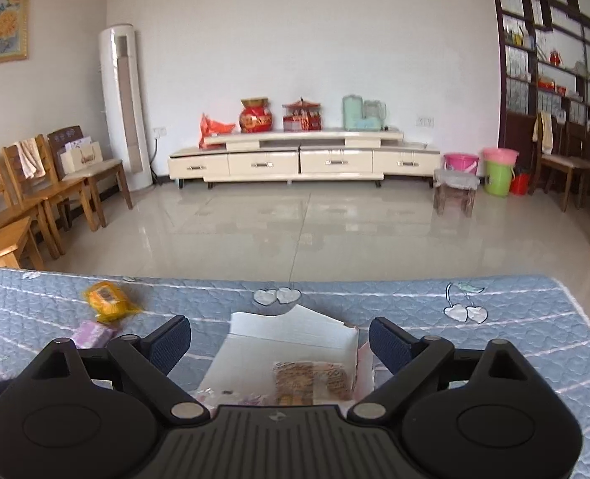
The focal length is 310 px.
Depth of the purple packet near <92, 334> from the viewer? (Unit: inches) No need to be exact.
Roughly 13 inches
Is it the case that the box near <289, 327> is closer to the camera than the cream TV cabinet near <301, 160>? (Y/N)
Y
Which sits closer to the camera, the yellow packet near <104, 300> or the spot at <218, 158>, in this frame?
The yellow packet near <104, 300>
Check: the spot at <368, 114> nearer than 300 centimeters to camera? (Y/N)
Y
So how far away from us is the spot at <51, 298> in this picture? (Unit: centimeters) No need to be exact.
Roughly 42 centimeters
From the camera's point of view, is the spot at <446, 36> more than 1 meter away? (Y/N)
Y
